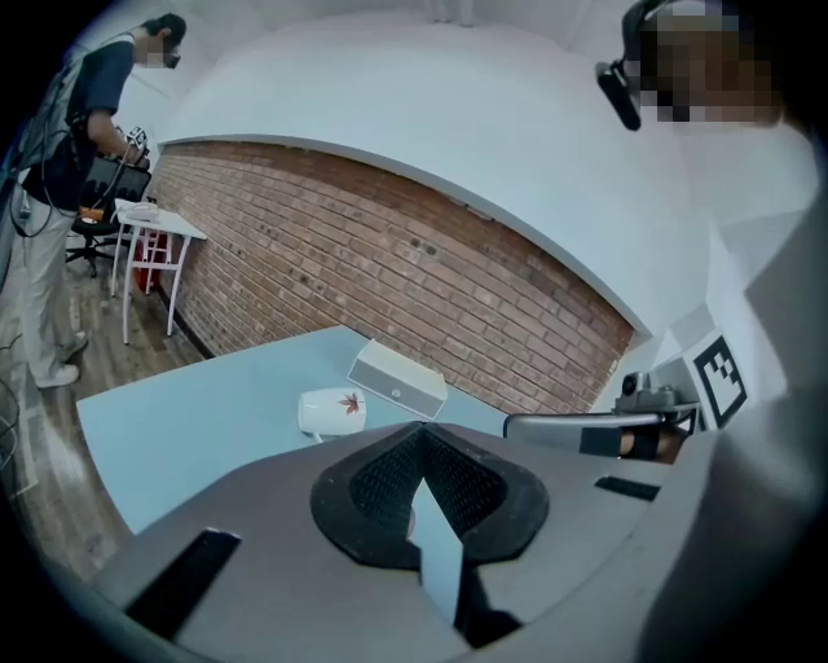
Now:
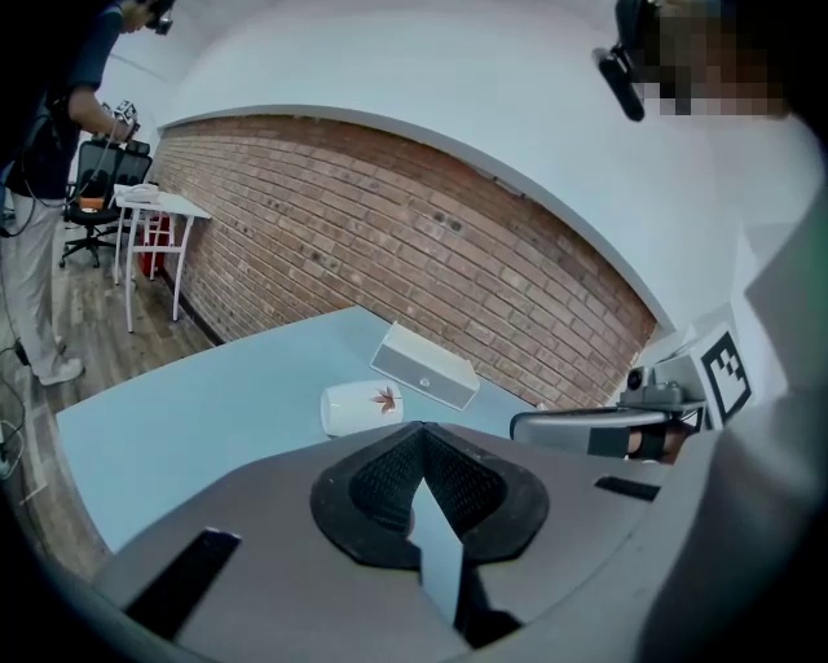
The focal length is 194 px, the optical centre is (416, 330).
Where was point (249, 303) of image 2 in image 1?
[241, 321]
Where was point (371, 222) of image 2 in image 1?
[355, 248]
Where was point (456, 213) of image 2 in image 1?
[430, 238]
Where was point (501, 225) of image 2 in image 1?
[472, 248]
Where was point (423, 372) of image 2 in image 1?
[395, 383]
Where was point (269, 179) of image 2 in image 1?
[262, 205]
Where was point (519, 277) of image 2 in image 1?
[491, 295]
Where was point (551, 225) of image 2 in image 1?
[520, 246]
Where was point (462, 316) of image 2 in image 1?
[439, 333]
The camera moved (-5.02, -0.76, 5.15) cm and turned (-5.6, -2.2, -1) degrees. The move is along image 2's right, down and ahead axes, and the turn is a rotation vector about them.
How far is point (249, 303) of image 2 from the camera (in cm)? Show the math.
In image 1: (241, 321)
Lens distortion: too large to triangulate
Depth ≈ 81.5 cm
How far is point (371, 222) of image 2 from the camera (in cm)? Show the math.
In image 1: (355, 248)
Lens distortion: too large to triangulate
Depth ≈ 66.4 cm
